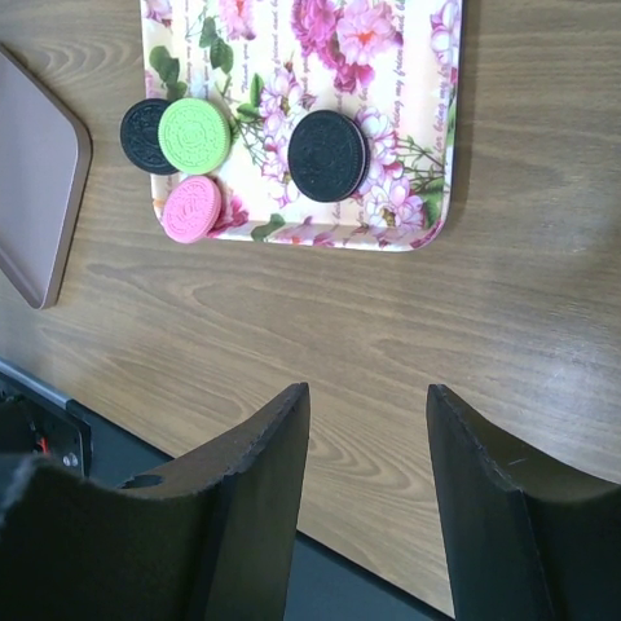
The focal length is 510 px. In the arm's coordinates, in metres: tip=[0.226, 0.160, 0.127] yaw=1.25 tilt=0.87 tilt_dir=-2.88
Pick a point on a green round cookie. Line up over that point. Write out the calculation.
Green round cookie: pixel (196, 135)
Where the gripper would land: (496, 310)
Offset right in the image ~ -0.181 m
Offset up in the image ~ 0.094 m
Image right, in the arm's axes = (cos(yaw), sin(yaw)) = (cos(1.25), sin(1.25)) = (0.315, 0.949)
Image up, in the arm's axes = (-sin(yaw), cos(yaw)) = (-0.949, 0.315)
Move = offset right * image right + offset up * image up = -0.181 * (0.315, 0.949) + 0.094 * (-0.949, 0.315) = (-0.146, -0.142) m
Goal = tip + move = (0.226, 0.160) + (-0.146, -0.142) = (0.080, 0.018) m
Length of the move = sqrt((-0.146)**2 + (-0.142)**2) = 0.204 m
Already lined up (within 0.02 m)? 0.204 >= 0.02, so no
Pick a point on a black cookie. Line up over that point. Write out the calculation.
Black cookie: pixel (327, 145)
Where the gripper would land: (496, 310)
Offset right in the image ~ -0.085 m
Offset up in the image ~ 0.080 m
Image right, in the arm's axes = (cos(yaw), sin(yaw)) = (cos(1.25), sin(1.25)) = (0.315, 0.949)
Image up, in the arm's axes = (-sin(yaw), cos(yaw)) = (-0.949, 0.315)
Move = offset right * image right + offset up * image up = -0.085 * (0.315, 0.949) + 0.080 * (-0.949, 0.315) = (-0.103, -0.055) m
Goal = tip + move = (0.226, 0.160) + (-0.103, -0.055) = (0.123, 0.105) m
Length of the move = sqrt((-0.103)**2 + (-0.055)**2) = 0.117 m
Already lined up (within 0.02 m)? 0.117 >= 0.02, so no
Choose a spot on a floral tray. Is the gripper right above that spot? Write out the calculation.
Floral tray: pixel (377, 61)
Where the gripper would land: (496, 310)
Offset right in the image ~ -0.063 m
Offset up in the image ~ 0.120 m
Image right, in the arm's axes = (cos(yaw), sin(yaw)) = (cos(1.25), sin(1.25)) = (0.315, 0.949)
Image up, in the arm's axes = (-sin(yaw), cos(yaw)) = (-0.949, 0.315)
Move = offset right * image right + offset up * image up = -0.063 * (0.315, 0.949) + 0.120 * (-0.949, 0.315) = (-0.134, -0.022) m
Goal = tip + move = (0.226, 0.160) + (-0.134, -0.022) = (0.092, 0.138) m
Length of the move = sqrt((-0.134)**2 + (-0.022)**2) = 0.136 m
Lined up (within 0.02 m)? 0.136 >= 0.02, so no
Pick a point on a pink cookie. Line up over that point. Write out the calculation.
Pink cookie: pixel (196, 203)
Where the gripper would land: (496, 310)
Offset right in the image ~ -0.187 m
Offset up in the image ~ 0.053 m
Image right, in the arm's axes = (cos(yaw), sin(yaw)) = (cos(1.25), sin(1.25)) = (0.315, 0.949)
Image up, in the arm's axes = (-sin(yaw), cos(yaw)) = (-0.949, 0.315)
Move = offset right * image right + offset up * image up = -0.187 * (0.315, 0.949) + 0.053 * (-0.949, 0.315) = (-0.109, -0.161) m
Goal = tip + move = (0.226, 0.160) + (-0.109, -0.161) = (0.117, -0.001) m
Length of the move = sqrt((-0.109)**2 + (-0.161)**2) = 0.194 m
Already lined up (within 0.02 m)? 0.194 >= 0.02, so no
